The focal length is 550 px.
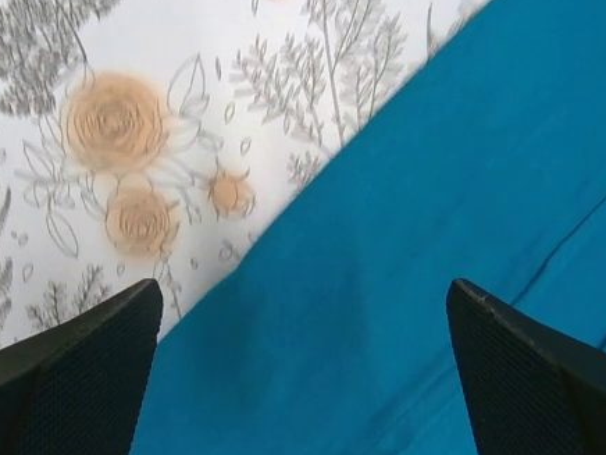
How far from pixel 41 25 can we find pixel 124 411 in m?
0.171

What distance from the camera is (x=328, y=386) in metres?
0.228

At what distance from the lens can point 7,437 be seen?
2.97 inches

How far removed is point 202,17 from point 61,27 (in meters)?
0.057

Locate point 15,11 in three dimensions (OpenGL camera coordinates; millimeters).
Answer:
(-116, 87, -219)

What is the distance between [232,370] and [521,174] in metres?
0.149

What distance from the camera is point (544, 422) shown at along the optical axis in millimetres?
89

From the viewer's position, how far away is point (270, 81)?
0.229 meters

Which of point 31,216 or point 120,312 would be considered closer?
point 120,312

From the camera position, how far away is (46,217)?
0.221m

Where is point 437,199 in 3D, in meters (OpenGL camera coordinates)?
(0.057, 0.012, -0.233)

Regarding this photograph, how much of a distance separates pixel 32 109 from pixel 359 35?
0.454ft

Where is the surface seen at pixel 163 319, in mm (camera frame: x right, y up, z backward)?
(-57, -38, -226)

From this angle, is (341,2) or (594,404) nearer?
(594,404)

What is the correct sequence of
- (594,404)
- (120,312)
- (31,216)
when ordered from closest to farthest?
(594,404)
(120,312)
(31,216)

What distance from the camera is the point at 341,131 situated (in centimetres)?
23.2

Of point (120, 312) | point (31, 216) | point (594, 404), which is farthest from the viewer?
point (31, 216)

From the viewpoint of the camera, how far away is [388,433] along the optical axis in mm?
231

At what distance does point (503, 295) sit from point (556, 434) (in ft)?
0.519

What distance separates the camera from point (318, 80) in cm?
23.1

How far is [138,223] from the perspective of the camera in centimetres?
22.4

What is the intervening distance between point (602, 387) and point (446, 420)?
0.168 m
